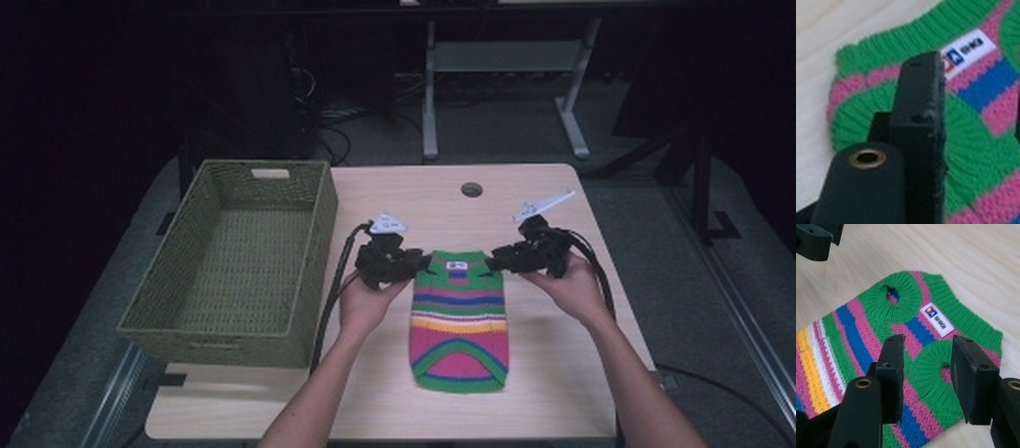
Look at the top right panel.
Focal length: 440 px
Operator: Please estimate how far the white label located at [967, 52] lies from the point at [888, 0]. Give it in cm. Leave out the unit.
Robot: 5.4
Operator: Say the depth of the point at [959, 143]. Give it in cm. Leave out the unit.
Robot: 18.8
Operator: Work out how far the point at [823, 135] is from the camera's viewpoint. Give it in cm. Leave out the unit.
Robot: 19.4
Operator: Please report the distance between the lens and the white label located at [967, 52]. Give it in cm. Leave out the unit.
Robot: 21.6
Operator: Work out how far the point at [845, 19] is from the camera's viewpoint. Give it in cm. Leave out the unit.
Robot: 22.7
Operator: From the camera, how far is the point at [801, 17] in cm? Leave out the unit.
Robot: 22.3
